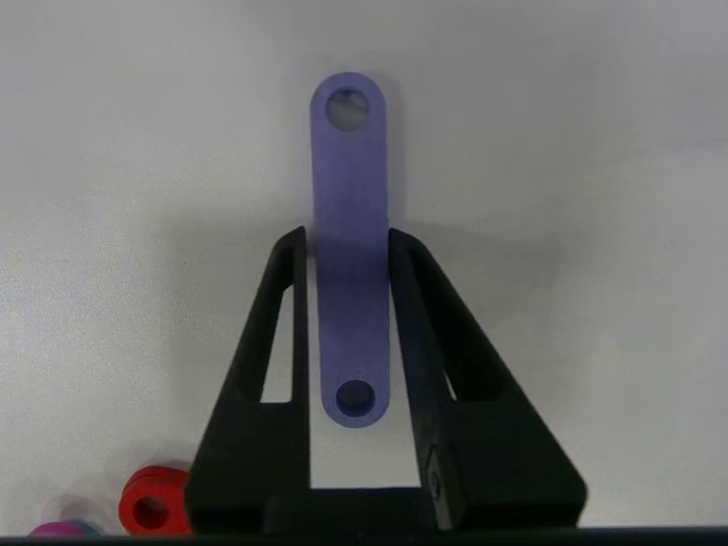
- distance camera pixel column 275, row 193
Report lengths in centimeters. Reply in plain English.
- Pixel column 275, row 193 sits 12.2 cm from the camera.
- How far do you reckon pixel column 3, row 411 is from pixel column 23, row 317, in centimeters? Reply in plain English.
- The distance from pixel column 3, row 411 to pixel column 23, row 317 is 2.8 cm.
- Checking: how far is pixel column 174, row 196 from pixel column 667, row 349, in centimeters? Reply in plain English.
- The real-world distance between pixel column 174, row 196 and pixel column 667, row 349 is approximately 13.5 cm.
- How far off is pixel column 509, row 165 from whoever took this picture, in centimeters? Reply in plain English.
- Relative to the camera, pixel column 509, row 165 sits at a depth of 12.6 cm.
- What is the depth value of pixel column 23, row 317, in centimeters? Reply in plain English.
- Pixel column 23, row 317 has a depth from the camera of 12.2 cm.
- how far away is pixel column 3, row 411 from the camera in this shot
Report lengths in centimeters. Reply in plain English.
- From where the picture was taken, pixel column 3, row 411 is about 12.5 cm away.
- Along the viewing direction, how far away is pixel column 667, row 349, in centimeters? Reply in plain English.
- The camera depth at pixel column 667, row 349 is 13.7 cm.
